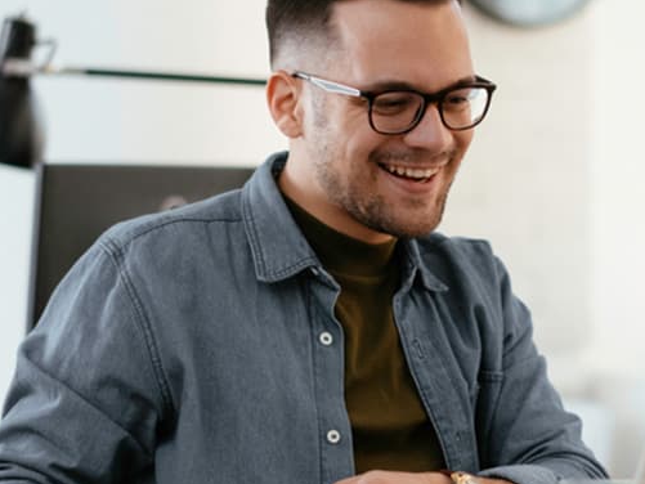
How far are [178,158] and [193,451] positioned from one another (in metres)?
2.27

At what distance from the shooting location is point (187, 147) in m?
3.84

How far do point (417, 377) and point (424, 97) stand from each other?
29 centimetres

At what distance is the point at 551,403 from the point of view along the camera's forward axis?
1815 mm

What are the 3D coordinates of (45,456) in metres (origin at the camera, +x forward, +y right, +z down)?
(1.55, -0.25, 0.20)

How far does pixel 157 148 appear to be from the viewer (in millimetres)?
3822

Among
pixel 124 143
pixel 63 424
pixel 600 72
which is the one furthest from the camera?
pixel 600 72

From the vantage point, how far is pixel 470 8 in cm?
489

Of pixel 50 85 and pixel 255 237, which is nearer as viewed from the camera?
pixel 255 237

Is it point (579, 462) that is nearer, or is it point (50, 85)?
point (579, 462)

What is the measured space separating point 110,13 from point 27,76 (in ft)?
3.28

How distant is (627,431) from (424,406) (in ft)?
8.64

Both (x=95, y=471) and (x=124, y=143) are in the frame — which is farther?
(x=124, y=143)

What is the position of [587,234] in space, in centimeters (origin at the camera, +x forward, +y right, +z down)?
(511, 81, -2)

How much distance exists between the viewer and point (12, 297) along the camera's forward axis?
12.8 feet

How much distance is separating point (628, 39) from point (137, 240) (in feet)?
12.2

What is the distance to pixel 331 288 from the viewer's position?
1696 millimetres

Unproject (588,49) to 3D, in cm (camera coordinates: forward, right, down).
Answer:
(508, 81, -58)

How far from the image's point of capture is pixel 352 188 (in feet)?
5.63

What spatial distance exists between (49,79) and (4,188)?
11.4 inches

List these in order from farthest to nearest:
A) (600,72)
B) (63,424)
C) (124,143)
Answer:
(600,72), (124,143), (63,424)

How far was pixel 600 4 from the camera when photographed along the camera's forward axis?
512 centimetres

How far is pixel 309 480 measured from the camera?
1.62m
